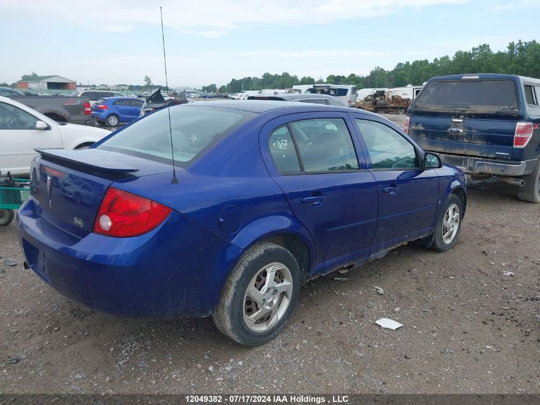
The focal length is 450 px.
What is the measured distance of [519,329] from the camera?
3.54 meters

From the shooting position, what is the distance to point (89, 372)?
2.81 meters

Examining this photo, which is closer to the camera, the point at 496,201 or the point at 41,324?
the point at 41,324

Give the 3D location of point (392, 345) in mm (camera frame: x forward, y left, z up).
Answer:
(3250, -882, -1029)

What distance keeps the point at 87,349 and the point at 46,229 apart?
86 centimetres

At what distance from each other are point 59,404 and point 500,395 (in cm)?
259

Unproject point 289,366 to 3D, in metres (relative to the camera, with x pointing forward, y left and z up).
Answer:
(2.94, -0.13, -1.07)

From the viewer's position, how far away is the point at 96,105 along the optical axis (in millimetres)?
22375

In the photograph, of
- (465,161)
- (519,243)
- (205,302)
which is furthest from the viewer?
(465,161)

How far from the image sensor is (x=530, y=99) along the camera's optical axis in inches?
298

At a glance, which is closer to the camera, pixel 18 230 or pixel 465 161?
pixel 18 230

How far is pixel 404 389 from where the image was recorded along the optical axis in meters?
2.77

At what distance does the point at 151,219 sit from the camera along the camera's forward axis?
2.50 m

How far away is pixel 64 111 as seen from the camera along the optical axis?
1264 centimetres

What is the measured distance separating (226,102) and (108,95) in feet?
104

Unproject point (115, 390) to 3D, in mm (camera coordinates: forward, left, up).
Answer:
(2652, 904, -1102)

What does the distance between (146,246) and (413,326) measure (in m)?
2.22

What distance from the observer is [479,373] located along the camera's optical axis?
2941mm

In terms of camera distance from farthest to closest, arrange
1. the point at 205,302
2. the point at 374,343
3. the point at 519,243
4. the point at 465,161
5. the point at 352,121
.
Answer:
the point at 465,161, the point at 519,243, the point at 352,121, the point at 374,343, the point at 205,302

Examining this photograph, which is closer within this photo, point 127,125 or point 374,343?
point 374,343

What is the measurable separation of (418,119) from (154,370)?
265 inches

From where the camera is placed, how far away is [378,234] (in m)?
3.97

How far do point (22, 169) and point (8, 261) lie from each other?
2636 mm
